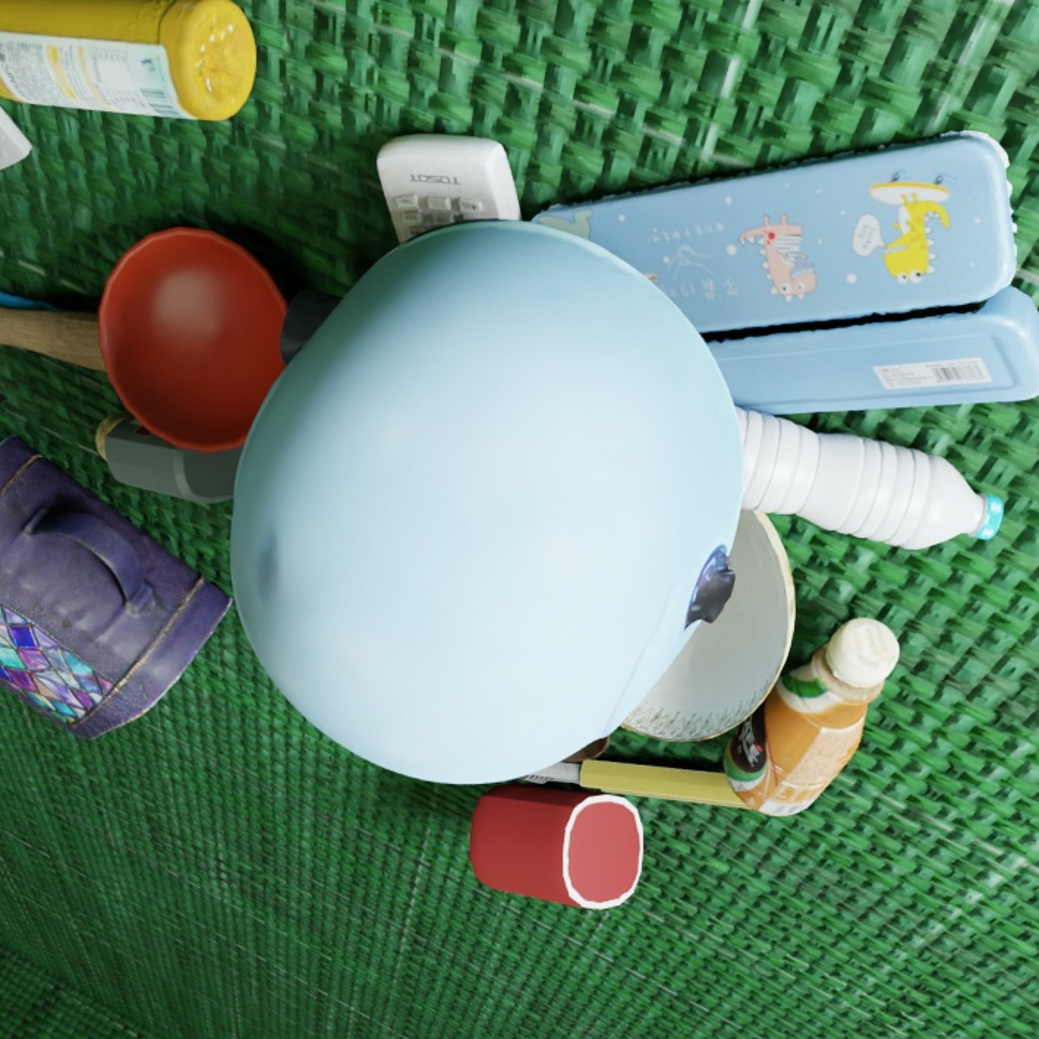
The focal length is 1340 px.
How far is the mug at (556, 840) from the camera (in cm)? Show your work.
Edge pixels: (469, 833), (642, 857)
Physical size ~ 12.9 cm
Size in the image = sqrt((642 - 469)**2 + (857 - 833)**2) = 175 px
Distance = focal length * physical size / size in the image = 1340 * 12.9 / 175 = 98.8 cm
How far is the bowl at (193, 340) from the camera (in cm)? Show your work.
Edge pixels: (191, 228), (193, 451)
Physical size ~ 12.3 cm
Size in the image = sqrt((193 - 191)**2 + (451 - 228)**2) = 223 px
Distance = focal length * physical size / size in the image = 1340 * 12.3 / 223 = 73.9 cm
